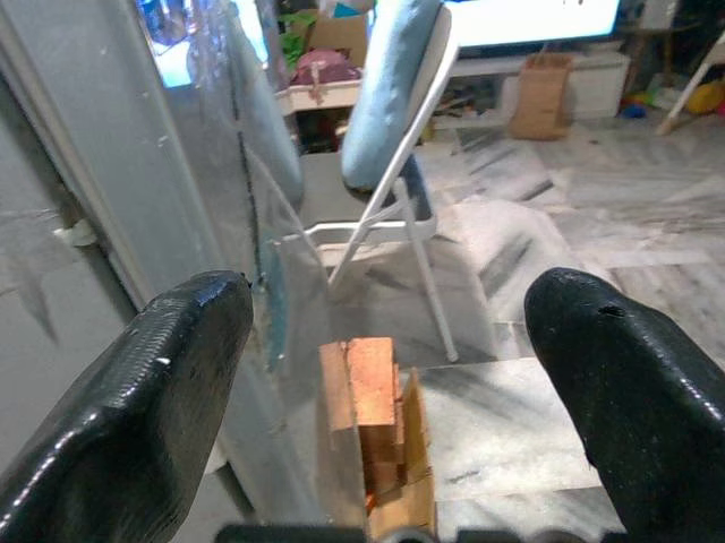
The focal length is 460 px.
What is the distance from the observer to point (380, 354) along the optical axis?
0.888 metres

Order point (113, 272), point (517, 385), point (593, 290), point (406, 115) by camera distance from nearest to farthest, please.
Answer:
point (593, 290)
point (113, 272)
point (406, 115)
point (517, 385)

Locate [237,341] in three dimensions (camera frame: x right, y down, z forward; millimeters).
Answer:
(-26, 15, 94)

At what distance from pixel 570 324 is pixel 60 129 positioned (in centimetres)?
13.8

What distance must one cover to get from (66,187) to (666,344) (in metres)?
0.152

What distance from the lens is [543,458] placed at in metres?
0.894

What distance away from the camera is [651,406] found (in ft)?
0.211

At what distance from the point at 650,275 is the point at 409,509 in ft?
3.200

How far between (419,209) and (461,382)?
415 millimetres

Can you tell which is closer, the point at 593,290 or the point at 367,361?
the point at 593,290

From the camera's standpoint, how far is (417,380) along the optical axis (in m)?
1.051

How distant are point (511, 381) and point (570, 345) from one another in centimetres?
103.1

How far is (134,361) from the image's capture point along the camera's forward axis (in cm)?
6.3

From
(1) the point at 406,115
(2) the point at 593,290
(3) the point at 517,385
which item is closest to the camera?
(2) the point at 593,290

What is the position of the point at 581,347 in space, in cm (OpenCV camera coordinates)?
(3.8, 1.4, 8.1)

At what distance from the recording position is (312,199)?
0.960 metres

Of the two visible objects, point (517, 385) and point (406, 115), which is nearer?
point (406, 115)

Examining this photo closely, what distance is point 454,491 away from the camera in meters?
0.856

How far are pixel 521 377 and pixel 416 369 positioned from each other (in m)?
0.241

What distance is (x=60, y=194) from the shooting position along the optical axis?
5.31 inches

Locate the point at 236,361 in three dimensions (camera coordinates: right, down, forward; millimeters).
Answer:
(-28, 20, 100)

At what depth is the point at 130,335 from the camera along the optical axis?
0.224 ft

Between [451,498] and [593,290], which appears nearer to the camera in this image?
[593,290]
